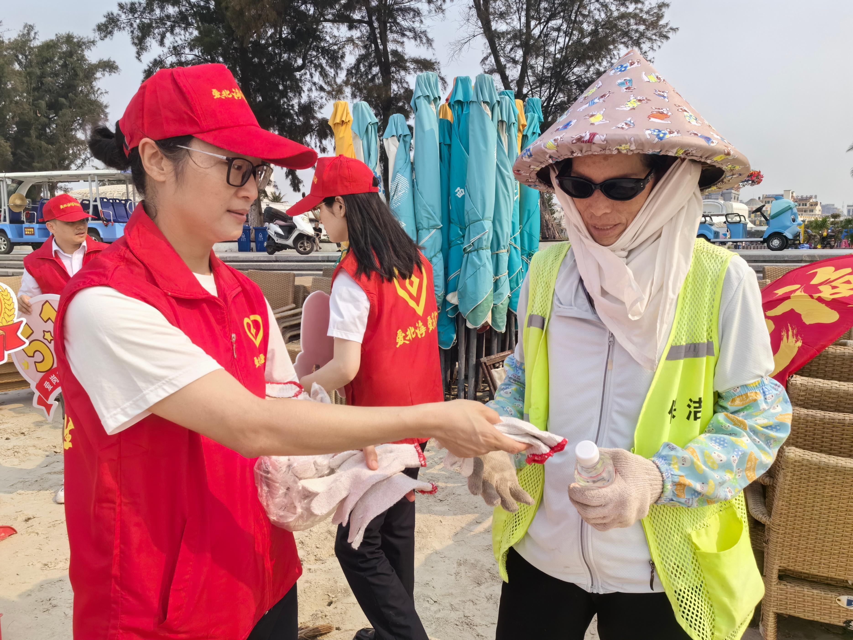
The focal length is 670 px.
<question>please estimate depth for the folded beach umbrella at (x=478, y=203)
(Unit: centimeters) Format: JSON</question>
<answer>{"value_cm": 298.7}</answer>
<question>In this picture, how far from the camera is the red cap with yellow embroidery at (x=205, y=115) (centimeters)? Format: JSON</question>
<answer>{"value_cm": 94.9}</answer>
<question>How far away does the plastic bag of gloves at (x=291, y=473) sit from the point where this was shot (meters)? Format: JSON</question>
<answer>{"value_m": 1.083}</answer>
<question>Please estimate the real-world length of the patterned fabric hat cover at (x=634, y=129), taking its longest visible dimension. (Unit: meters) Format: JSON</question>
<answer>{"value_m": 0.334}</answer>
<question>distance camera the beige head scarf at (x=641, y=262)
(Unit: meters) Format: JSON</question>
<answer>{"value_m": 1.038}</answer>
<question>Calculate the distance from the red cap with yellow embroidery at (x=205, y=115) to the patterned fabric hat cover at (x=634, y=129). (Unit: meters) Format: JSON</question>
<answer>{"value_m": 0.609}</answer>
